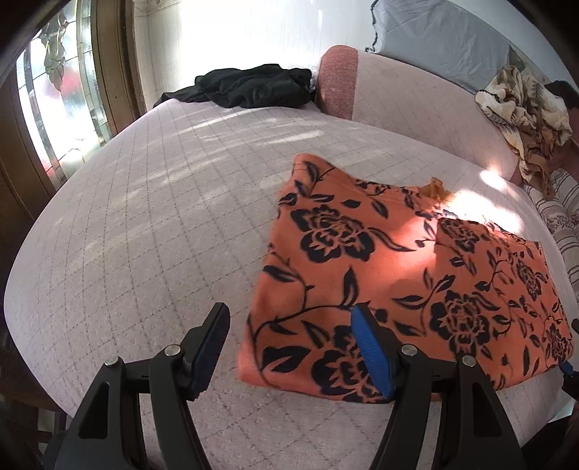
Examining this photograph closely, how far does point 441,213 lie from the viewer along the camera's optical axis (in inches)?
9.65

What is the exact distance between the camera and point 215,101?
473 mm

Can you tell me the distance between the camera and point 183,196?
0.852 feet

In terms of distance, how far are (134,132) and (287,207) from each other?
19.98 inches

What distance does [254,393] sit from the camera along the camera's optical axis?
132 millimetres

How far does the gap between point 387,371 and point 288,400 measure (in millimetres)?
98

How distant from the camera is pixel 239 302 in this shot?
0.18 m

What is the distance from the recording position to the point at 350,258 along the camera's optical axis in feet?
0.60

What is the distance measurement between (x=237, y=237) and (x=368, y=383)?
17.6 cm

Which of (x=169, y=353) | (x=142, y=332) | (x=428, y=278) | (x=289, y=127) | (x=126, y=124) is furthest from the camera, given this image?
(x=126, y=124)

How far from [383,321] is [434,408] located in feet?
0.33

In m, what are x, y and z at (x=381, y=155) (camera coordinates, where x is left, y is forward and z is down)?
(-0.178, 0.375, -0.177)

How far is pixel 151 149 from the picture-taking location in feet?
1.15

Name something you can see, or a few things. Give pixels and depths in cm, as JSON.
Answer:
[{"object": "quilted bed", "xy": [152, 224], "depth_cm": 22.4}]

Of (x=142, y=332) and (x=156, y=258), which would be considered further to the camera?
(x=156, y=258)

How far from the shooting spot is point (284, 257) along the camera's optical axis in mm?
176

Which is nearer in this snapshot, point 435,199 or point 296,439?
point 296,439

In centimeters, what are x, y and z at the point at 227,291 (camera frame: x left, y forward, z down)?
(5.1, 18.3, 3.7)
